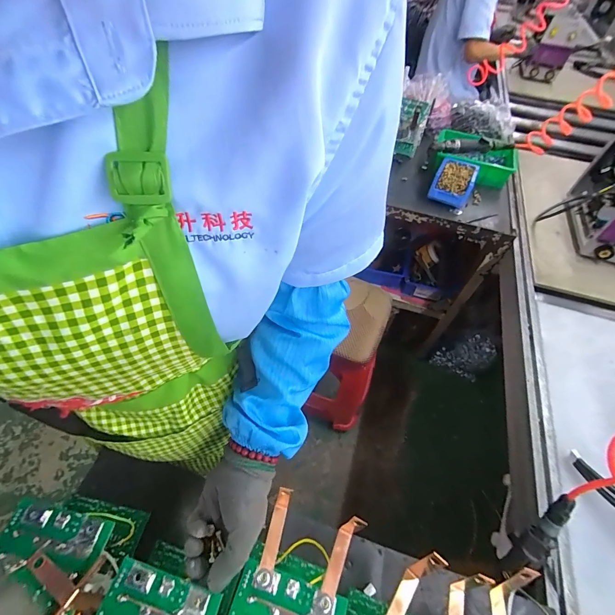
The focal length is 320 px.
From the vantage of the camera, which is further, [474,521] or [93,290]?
[474,521]

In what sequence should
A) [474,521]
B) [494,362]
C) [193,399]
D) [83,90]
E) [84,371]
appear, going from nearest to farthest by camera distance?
[83,90], [84,371], [193,399], [474,521], [494,362]

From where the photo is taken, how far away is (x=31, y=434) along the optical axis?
1164 mm

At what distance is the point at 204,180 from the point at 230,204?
0.055 ft

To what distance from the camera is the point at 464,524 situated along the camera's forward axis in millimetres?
1111

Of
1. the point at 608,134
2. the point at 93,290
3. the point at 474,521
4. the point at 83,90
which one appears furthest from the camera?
the point at 474,521

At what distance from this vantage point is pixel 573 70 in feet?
5.61

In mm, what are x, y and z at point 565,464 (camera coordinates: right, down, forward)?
(439, 266, 552)

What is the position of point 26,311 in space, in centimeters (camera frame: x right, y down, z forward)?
(-14.4, 0.2, 16.6)

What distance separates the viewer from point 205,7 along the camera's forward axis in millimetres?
121

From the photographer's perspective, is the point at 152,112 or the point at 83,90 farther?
the point at 152,112

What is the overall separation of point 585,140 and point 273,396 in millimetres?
1346

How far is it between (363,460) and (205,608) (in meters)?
1.02

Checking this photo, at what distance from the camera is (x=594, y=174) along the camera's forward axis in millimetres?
974

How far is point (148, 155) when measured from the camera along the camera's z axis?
0.15 metres

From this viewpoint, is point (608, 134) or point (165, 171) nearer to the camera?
point (165, 171)

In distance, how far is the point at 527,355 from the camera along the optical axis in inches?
27.10

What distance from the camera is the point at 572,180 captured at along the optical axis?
1.04 metres

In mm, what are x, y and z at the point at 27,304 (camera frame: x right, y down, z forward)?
(-141, -2, 163)

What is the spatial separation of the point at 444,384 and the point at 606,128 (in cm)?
101.0

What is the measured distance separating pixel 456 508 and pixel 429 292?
0.77 meters

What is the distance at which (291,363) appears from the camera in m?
0.36

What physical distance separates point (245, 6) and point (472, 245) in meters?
1.21
